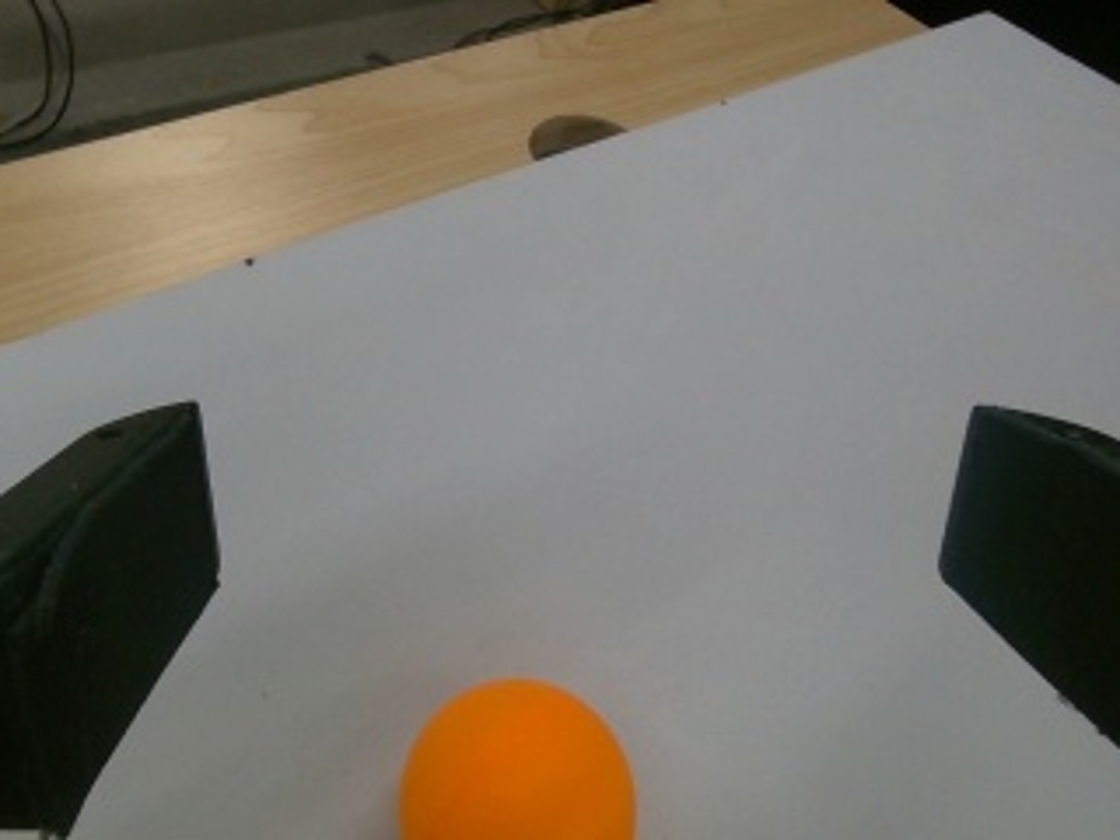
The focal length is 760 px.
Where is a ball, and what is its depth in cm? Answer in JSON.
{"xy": [519, 768], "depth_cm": 12.1}
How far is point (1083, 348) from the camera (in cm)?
24.7
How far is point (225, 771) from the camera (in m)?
0.15
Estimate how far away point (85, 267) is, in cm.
24.3
